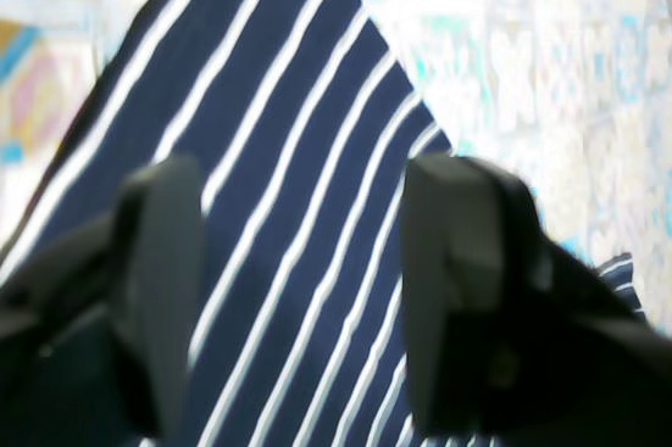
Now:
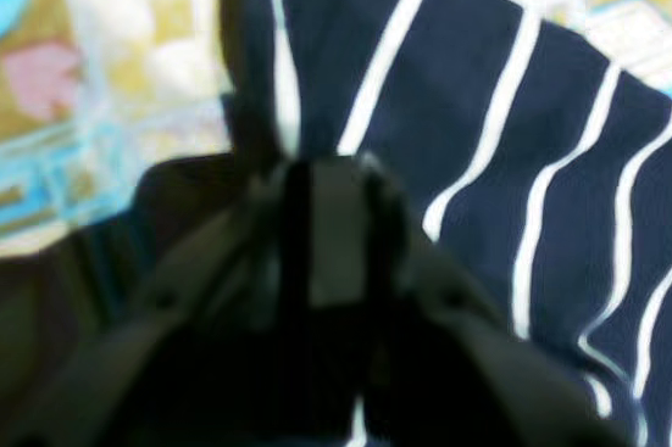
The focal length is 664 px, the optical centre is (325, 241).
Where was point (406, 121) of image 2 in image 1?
[239, 48]
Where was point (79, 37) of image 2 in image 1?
out of view
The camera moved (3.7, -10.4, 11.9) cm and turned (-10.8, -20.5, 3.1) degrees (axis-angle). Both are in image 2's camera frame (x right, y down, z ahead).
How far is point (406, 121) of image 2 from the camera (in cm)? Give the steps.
Match in image 1: (239, 48)
Lens distortion: small
Corrected for the turn = (239, 48) rotated by (10.8, 20.5, -3.1) degrees = (468, -104)
Parallax in y = -104 - 121 = -225 px
Pixels from centre = -104 - 241 = -345 px
Depth = (focal length * move down - pixels from centre * move ahead) / parallax = (664 * (-10.4) - (-345) * 11.9) / (-225) = (-6905.6 - (-4105.5)) / (-225) = -2800.1 / (-225) = 12.4 cm
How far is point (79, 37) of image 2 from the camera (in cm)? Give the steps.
Match in image 1: out of view, so can't triangulate
Depth ~ 9.7 cm
